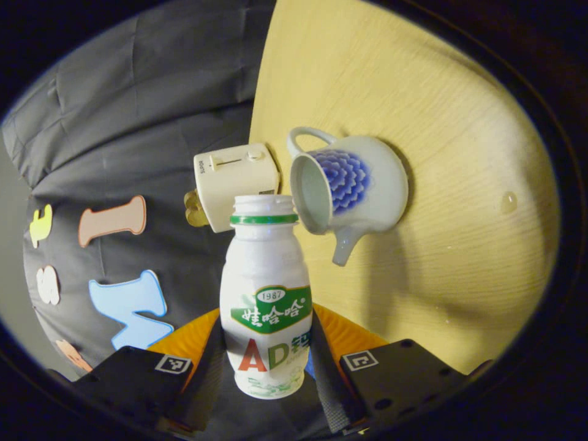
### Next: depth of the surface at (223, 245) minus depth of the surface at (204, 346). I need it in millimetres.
460 mm.

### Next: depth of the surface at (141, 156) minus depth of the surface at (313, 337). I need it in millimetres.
362 mm.

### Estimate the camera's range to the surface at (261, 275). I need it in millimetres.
91 mm.

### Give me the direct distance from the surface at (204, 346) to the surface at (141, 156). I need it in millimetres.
666 mm.

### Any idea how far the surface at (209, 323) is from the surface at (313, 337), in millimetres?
65 mm.

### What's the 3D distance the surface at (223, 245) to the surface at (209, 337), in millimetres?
477 mm.

